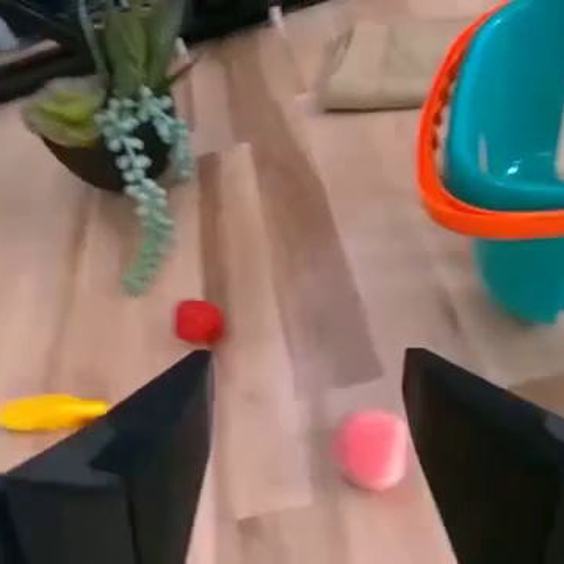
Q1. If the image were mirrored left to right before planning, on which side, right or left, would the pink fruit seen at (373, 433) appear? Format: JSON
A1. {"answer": "left"}

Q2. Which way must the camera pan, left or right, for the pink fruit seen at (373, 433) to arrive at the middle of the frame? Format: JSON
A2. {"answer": "right"}

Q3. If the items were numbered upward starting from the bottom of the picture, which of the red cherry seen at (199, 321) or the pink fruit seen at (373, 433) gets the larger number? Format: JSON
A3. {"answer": "the red cherry"}

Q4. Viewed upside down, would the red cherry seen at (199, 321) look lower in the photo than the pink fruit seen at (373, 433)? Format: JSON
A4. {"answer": "yes"}

